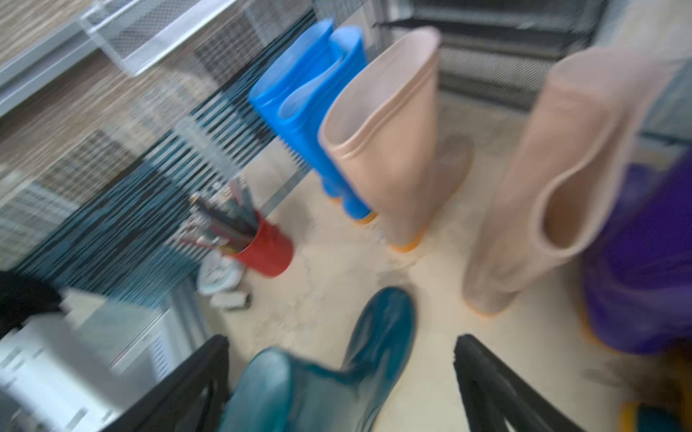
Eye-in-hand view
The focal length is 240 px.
which farther point (334, 155) vs point (446, 344) ... point (446, 344)
point (301, 302) z-depth ... 45.2 cm
point (446, 344) ↔ point (301, 302) distance ... 24.9 cm
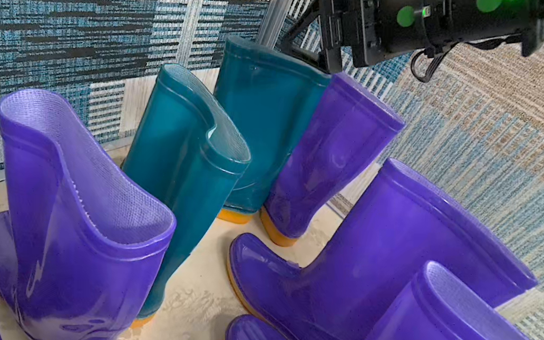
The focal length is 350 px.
which farther point (29, 319) vs point (45, 21) ... point (45, 21)
point (126, 47) z-depth ... 57.7 cm
point (101, 92) ↔ point (29, 319) distance ... 39.3 cm
